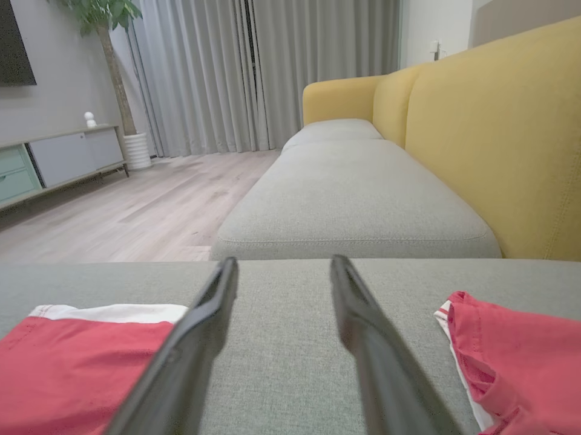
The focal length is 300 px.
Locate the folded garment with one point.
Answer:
[55,368]

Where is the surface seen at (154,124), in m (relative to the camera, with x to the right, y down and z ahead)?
(-1.685, -1.157, 3.732)

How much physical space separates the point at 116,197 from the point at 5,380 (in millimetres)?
2336

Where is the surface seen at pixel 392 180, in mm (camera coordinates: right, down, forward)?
(257, -91, 772)

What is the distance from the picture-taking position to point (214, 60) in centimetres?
340.4

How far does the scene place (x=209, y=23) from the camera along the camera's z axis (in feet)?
10.796

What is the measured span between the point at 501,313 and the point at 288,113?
139.02 inches

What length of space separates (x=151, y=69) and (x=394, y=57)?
2688 mm

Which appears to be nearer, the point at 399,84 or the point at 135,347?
the point at 135,347

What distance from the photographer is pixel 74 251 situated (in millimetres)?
1387

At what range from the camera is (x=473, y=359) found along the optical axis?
0.190 metres

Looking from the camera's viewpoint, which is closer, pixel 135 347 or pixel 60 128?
pixel 135 347

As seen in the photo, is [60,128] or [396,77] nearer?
[396,77]

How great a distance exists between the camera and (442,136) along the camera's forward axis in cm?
94.2

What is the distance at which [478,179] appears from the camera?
0.678m

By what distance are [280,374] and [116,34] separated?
4.070 m

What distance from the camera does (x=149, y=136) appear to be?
374.7cm

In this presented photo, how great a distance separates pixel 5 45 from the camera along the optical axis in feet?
6.584
